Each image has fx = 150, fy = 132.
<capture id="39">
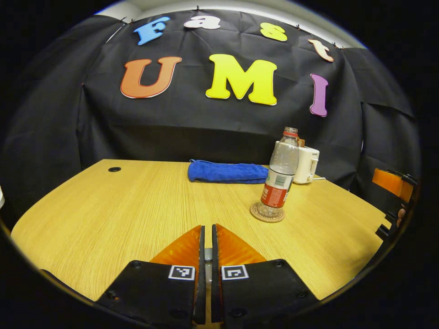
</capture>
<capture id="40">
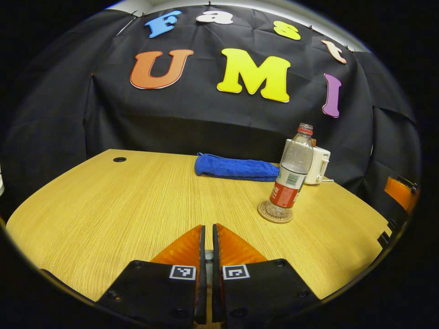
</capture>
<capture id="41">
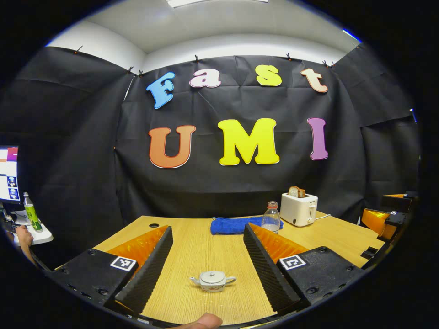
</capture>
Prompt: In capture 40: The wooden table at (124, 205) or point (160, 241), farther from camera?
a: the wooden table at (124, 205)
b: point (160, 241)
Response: a

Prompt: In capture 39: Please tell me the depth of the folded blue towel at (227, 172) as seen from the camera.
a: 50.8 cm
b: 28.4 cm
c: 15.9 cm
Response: a

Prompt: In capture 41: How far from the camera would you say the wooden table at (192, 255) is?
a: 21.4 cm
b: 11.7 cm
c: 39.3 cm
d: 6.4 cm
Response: c

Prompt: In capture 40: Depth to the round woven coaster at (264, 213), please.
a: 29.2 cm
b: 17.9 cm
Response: a

